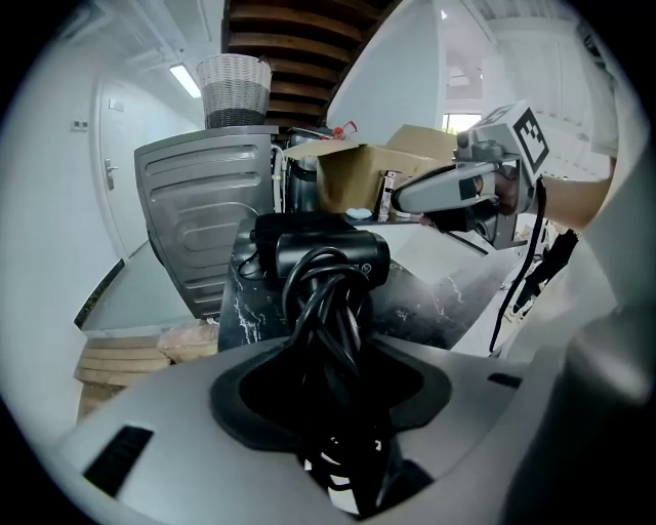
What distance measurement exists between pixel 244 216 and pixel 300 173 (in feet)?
3.542

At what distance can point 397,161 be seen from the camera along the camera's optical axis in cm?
51.0

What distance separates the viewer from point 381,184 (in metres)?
0.542

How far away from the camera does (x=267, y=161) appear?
1.543ft

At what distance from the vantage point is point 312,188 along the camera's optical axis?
138.3 centimetres

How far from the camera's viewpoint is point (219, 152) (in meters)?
0.386

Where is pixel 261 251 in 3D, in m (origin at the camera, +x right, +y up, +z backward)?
(-0.121, 0.018, -0.263)

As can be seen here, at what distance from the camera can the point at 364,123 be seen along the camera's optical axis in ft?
4.119

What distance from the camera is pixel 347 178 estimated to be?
0.610 m

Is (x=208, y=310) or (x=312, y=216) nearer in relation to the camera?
(x=312, y=216)

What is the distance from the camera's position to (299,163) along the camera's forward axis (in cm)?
135.4

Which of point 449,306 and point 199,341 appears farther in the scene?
point 199,341

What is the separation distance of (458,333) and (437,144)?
43.08 inches

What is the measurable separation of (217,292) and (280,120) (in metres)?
2.356

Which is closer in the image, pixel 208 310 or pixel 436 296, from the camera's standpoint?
pixel 436 296

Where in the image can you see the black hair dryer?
(320,266)

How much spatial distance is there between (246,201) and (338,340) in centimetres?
58.8

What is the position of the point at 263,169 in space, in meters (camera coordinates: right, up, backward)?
(-0.236, 0.330, -0.482)
